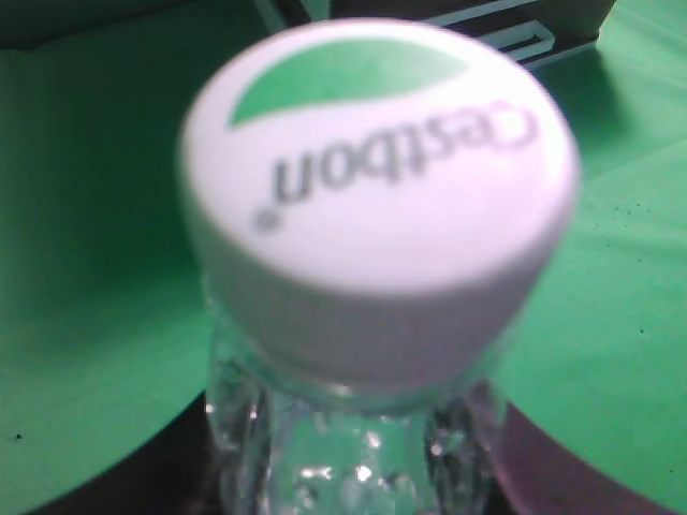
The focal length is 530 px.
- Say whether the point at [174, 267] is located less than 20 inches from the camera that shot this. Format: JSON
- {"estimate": true}
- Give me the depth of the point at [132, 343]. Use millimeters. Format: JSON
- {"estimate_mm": 392}
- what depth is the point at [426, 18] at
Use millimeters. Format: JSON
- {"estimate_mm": 456}
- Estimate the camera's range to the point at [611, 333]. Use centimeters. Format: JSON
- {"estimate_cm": 42.0}
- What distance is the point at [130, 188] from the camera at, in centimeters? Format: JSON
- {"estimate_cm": 46.6}
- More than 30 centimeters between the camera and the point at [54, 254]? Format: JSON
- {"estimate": true}
